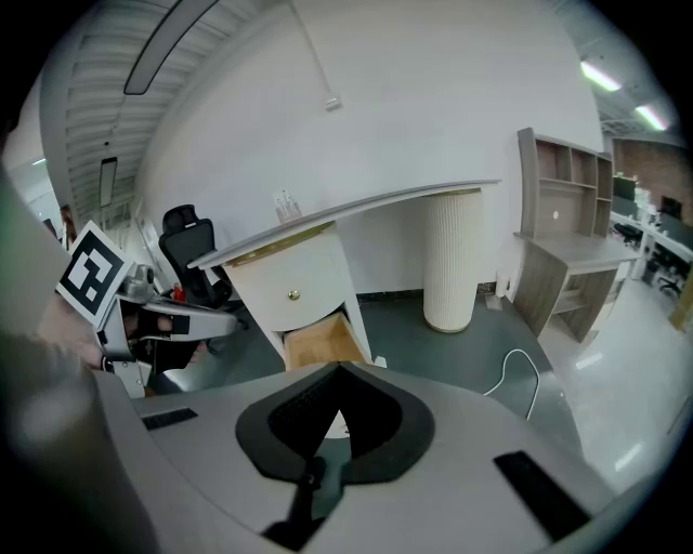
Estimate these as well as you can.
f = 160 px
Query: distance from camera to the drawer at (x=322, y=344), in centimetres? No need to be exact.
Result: 60
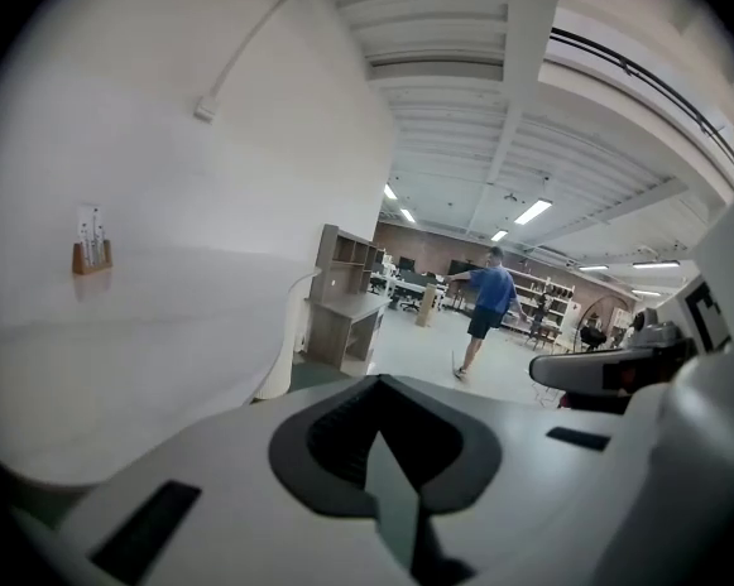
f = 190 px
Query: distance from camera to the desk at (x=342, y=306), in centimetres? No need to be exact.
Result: 153
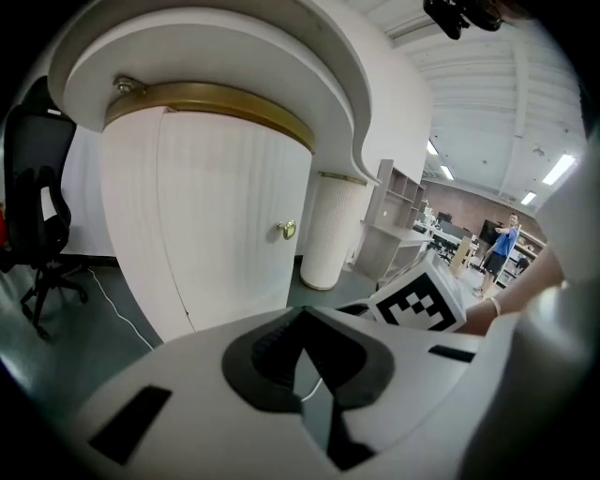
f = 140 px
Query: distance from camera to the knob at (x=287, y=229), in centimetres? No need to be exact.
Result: 17
